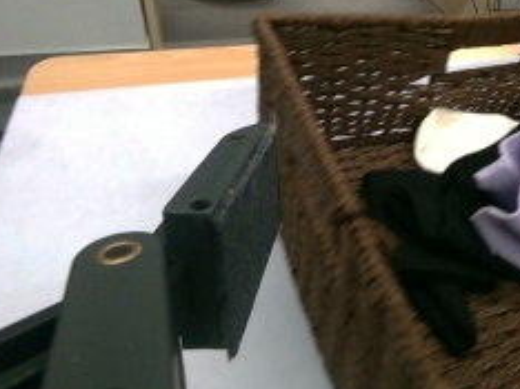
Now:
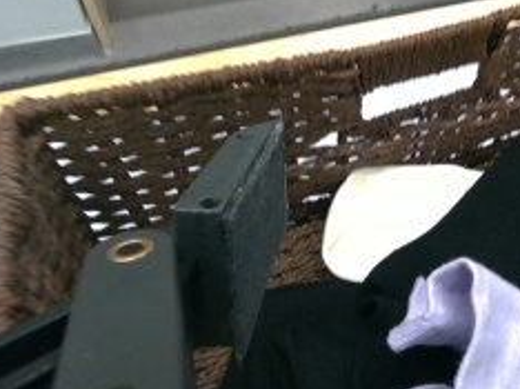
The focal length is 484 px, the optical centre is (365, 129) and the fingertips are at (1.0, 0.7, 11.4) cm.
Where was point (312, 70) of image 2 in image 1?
[425, 25]
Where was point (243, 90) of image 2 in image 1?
[384, 30]
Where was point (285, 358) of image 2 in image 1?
[405, 201]
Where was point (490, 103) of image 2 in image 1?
out of view
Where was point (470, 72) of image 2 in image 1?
[519, 49]
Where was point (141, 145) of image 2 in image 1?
[316, 56]
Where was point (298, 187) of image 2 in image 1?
[398, 114]
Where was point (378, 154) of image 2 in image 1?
[454, 98]
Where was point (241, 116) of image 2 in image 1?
[378, 49]
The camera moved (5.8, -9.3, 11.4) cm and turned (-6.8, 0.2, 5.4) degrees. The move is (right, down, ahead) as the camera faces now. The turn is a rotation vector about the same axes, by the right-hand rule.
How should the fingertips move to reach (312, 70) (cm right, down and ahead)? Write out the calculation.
In image 1: (425, 25)
Lens distortion: small
Without the rotation = (425, 25) rotated by (6.8, -0.2, -5.4) degrees = (412, -42)
Parallax in y = -42 - 70 = -112 px
Pixels from centre = -42 - 129 = -171 px
Depth = (focal length * move down - pixels from centre * move ahead) / parallax = (484 * (-9.3) - (-171) * 11.4) / (-112) = (-4501.2 - (-1949.4)) / (-112) = -2551.8 / (-112) = 22.8 cm
Right of the camera = (x - centre x) * depth / focal length = (312 - 365) * 22.8 / 484 = -2.5 cm
Down from the camera = (y - centre y) * depth / focal length = (70 - 129) * 22.8 / 484 = -2.8 cm
From the fingertips = (right, down, depth) - fingertips = (-2.5, -2.8, 22.8) - (1.0, 0.7, 11.4) = (-3.5, -3.5, 11.4) cm
If I closed now, would that point be between the fingertips? no
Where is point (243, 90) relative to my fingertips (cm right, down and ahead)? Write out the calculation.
In image 1: (384, 30)
Lens distortion: small
Without the rotation = (384, 30) rotated by (6.8, -0.2, -5.4) degrees = (370, -33)
Parallax in x = 370 - 243 = 127 px
Pixels from centre = 370 - 365 = 5 px
Depth = (focal length * move right - pixels from centre * move ahead) / parallax = (484 * 5.8 - 5 * 11.4) / 127 = (2807.2 - 57) / 127 = 2750.2 / 127 = 21.7 cm
Right of the camera = (x - centre x) * depth / focal length = (243 - 365) * 21.7 / 484 = -5.5 cm
Down from the camera = (y - centre y) * depth / focal length = (90 - 129) * 21.7 / 484 = -1.7 cm
From the fingertips = (right, down, depth) - fingertips = (-5.5, -1.7, 21.7) - (1.0, 0.7, 11.4) = (-6.5, -2.4, 10.3) cm
If I closed now, would that point be between the fingertips? no
